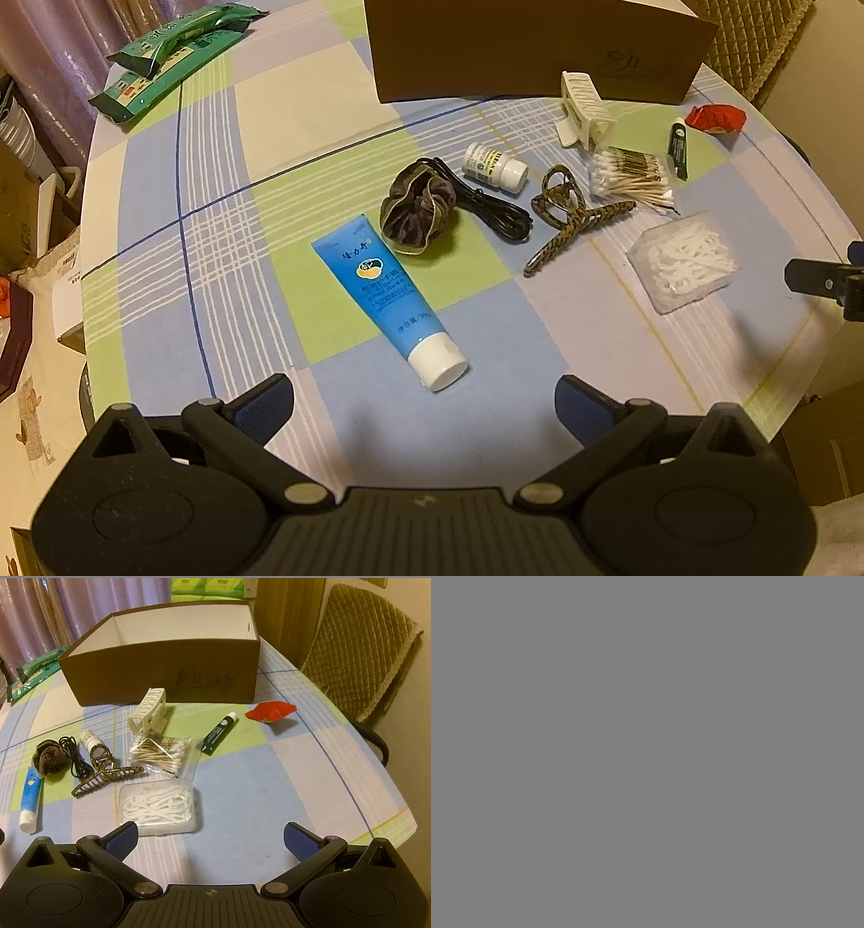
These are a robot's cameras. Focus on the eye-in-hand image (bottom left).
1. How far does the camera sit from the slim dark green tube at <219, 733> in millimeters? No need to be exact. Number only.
306
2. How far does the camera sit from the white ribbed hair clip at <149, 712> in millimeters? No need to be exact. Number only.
290
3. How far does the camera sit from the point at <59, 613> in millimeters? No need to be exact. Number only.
930
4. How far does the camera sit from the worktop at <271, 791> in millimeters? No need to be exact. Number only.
259
